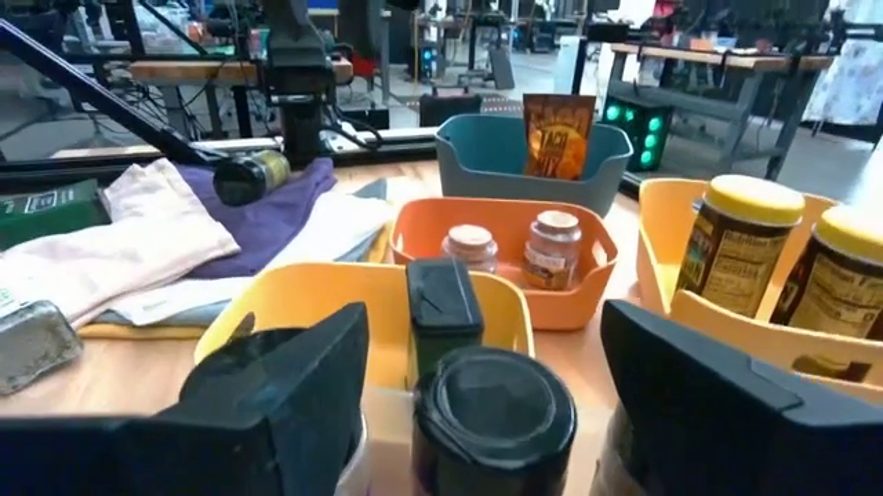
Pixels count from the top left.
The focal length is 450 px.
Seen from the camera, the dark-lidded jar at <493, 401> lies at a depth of 4 in.
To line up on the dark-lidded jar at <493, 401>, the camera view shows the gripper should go down.
